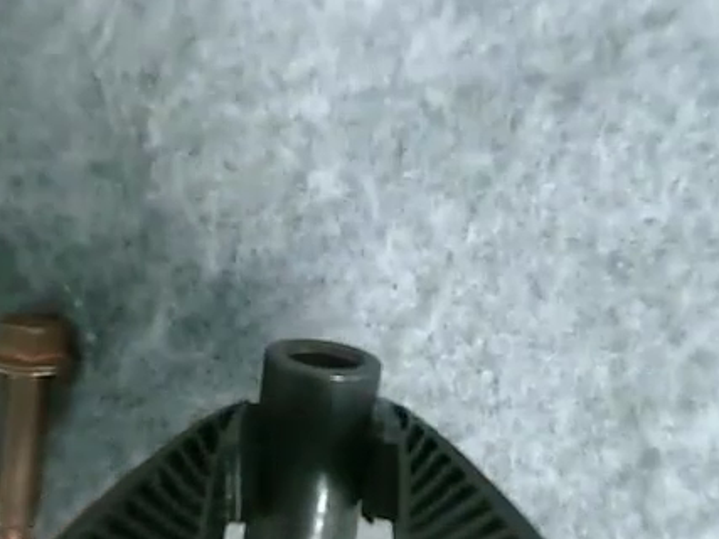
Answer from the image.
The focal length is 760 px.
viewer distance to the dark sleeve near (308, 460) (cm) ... 10.8
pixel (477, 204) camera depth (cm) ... 15.2
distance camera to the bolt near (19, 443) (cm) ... 15.8
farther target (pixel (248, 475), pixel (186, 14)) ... pixel (186, 14)
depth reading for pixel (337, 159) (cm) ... 15.4
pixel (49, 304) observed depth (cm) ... 16.3
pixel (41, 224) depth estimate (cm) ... 16.3
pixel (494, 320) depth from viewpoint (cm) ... 15.3
